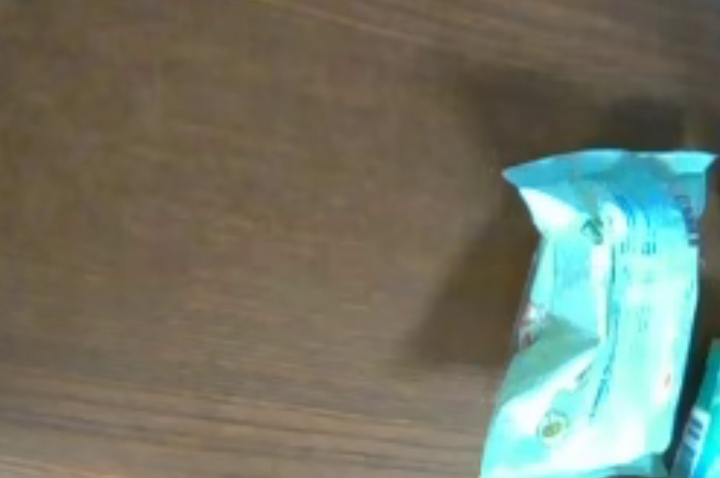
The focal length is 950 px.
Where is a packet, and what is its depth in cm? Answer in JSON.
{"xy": [581, 432], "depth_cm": 31.7}
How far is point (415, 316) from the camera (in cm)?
35.0
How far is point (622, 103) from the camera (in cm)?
34.0
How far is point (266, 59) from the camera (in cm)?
33.1
